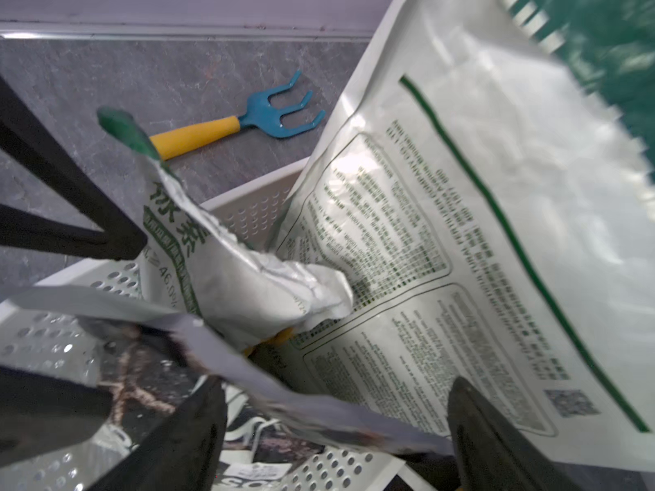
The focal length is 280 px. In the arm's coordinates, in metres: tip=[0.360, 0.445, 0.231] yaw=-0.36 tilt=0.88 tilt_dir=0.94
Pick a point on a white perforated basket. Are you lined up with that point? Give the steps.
White perforated basket: at (27, 340)
Where the gripper would land, going straight down: (271, 368)
Gap right in the picture ≈ -0.172 m
Gap up in the picture ≈ 0.019 m
Picture right, in the arm's axes = (cos(yaw), sin(yaw)) = (cos(-0.36), sin(-0.36)) = (0.936, -0.352)
Picture up, in the arm's axes = (-sin(yaw), cos(yaw)) = (0.352, 0.936)
Move = gap right · picture right + gap up · picture up = -0.172 · (0.936, -0.352) + 0.019 · (0.352, 0.936) = (-0.154, 0.078) m
Goal = tip + move = (0.360, 0.445) + (-0.154, 0.078) = (0.206, 0.523) m
Distance to move = √((-0.154)² + 0.078²) = 0.173 m
Lined up (within 0.02 m)? 0.173 ≥ 0.02, so no
